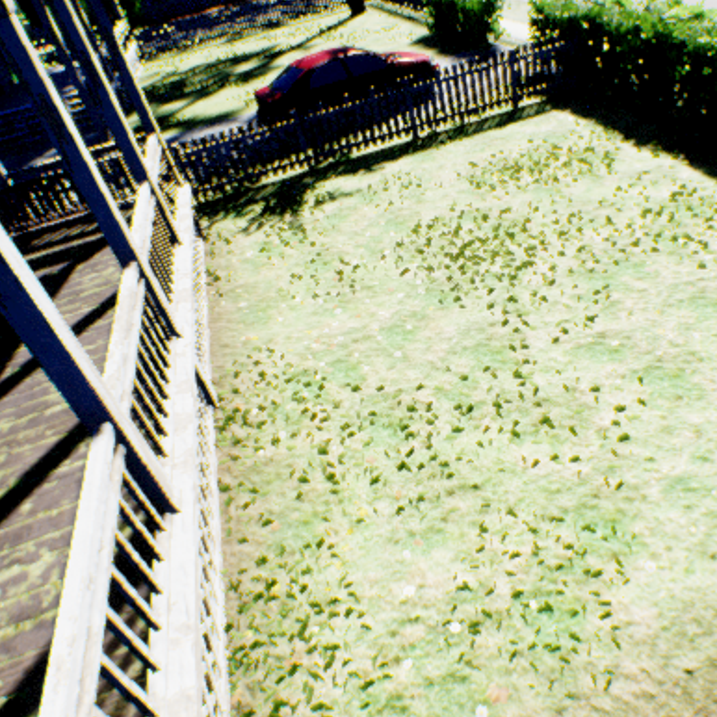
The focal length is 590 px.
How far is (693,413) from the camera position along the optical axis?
18.0ft

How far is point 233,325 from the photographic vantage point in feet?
28.9

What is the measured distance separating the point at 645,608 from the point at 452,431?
2396 millimetres

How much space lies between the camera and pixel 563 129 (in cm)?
1167

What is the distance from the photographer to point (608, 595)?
4.47 meters

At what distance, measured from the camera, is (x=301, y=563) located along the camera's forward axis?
5.44 meters

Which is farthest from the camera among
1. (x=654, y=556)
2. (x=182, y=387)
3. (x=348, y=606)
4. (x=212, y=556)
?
(x=182, y=387)

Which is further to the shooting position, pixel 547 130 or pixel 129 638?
pixel 547 130

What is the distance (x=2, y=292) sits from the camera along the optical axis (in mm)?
3532

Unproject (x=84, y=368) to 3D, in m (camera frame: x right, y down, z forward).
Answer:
(-1.71, 0.05, 3.96)

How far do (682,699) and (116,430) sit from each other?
4.15 m

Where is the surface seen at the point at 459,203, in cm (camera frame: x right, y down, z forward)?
(180, -275, 1015)

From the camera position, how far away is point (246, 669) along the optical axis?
4.82m

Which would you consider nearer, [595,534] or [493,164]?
[595,534]

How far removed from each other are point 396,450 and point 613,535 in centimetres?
222

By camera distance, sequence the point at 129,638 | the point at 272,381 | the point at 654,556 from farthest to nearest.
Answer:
the point at 272,381 → the point at 654,556 → the point at 129,638

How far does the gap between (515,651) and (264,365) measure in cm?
470

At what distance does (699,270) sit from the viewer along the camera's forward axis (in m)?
7.11

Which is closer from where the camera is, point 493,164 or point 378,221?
point 378,221

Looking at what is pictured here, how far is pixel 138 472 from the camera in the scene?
4489mm

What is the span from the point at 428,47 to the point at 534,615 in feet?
66.8

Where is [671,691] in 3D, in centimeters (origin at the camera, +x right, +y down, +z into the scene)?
(208, 219, 389)

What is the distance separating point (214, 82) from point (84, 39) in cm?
1752
